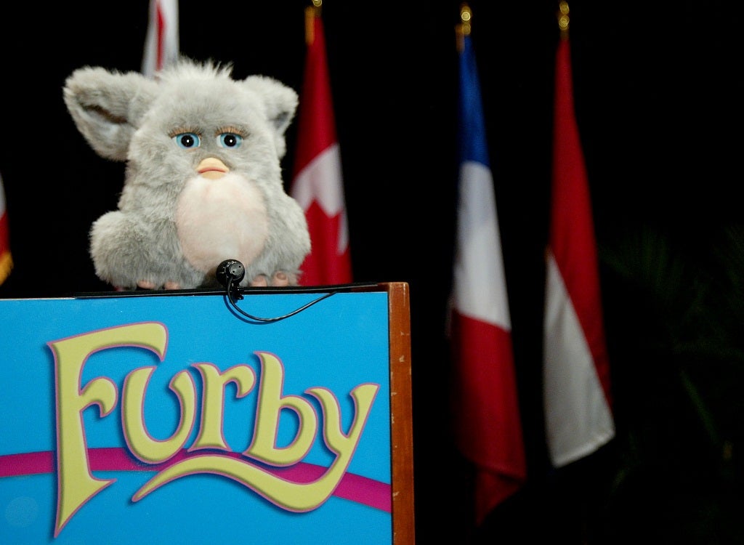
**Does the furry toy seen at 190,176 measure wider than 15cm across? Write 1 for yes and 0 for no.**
1

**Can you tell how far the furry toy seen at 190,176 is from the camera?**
846mm

